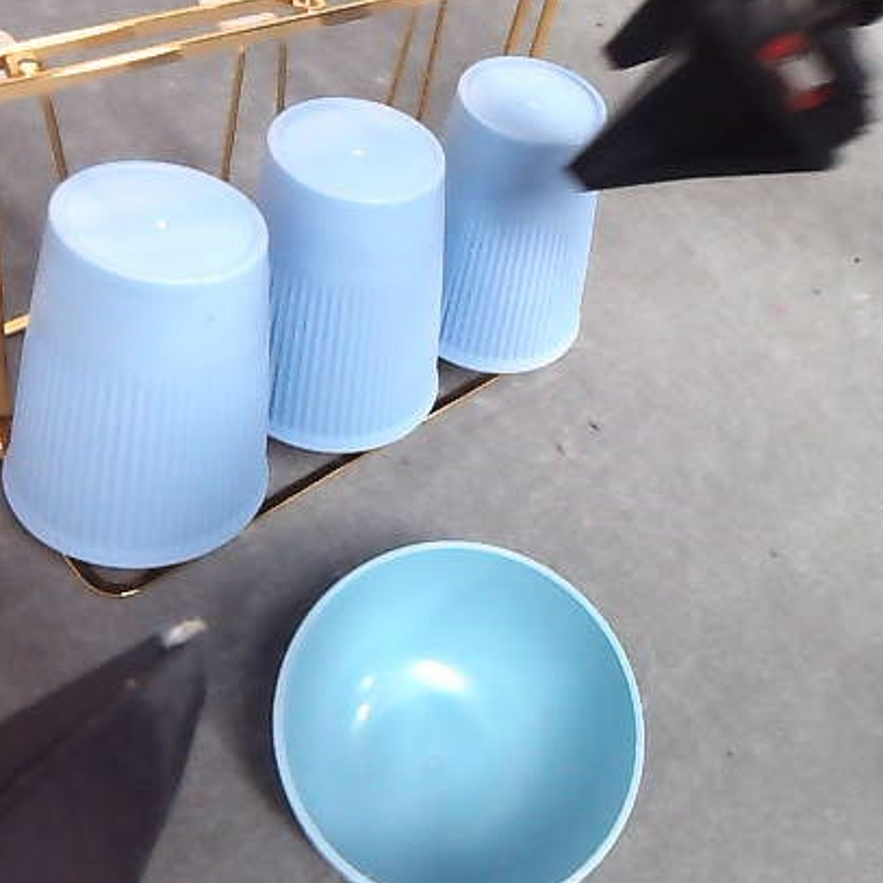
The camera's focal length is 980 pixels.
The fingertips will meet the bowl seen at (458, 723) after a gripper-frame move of four centimetres to the left, sixteen centimetres down and nineteen centimetres forward.
